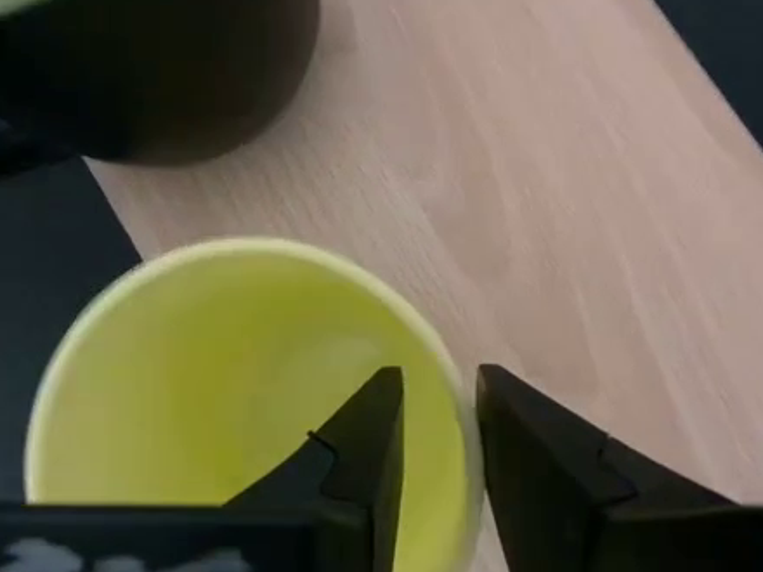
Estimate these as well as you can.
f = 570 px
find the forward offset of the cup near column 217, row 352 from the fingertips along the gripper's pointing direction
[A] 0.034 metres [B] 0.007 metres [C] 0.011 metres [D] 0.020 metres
[A]
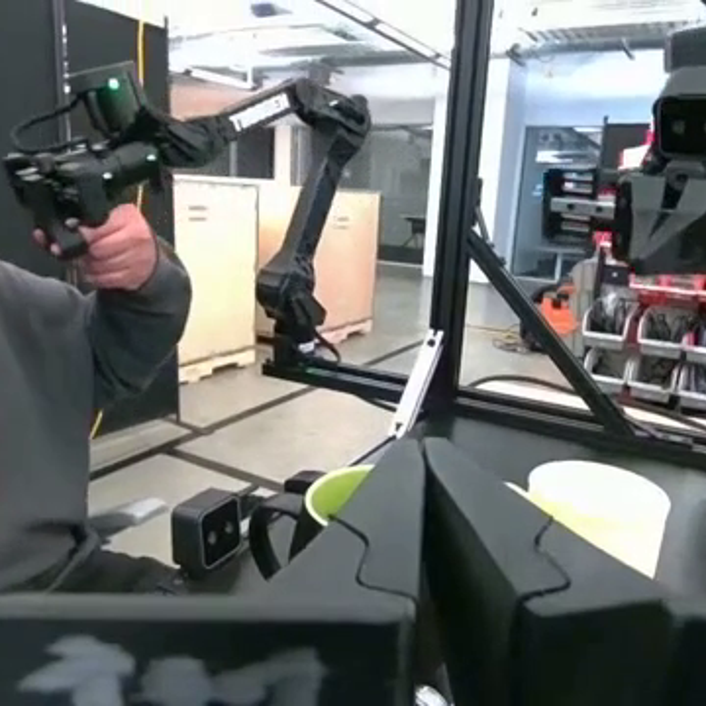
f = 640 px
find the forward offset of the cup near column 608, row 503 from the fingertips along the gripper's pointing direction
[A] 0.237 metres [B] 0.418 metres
[A]
